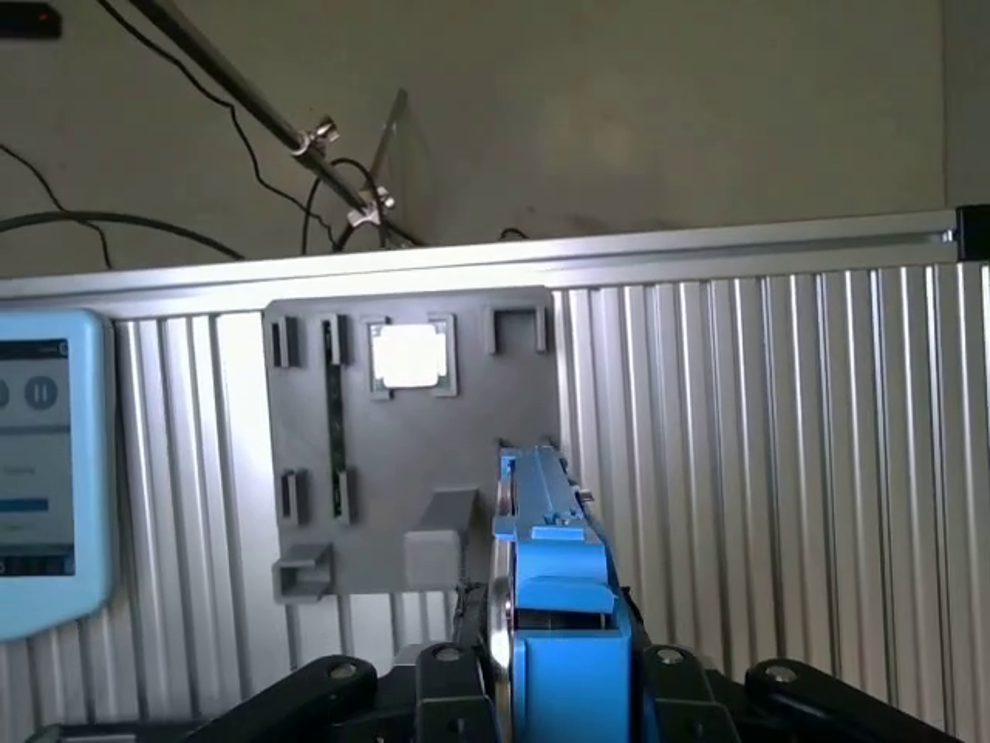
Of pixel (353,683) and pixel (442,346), pixel (442,346) is lower.
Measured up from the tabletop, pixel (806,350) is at 0.0 centimeters.
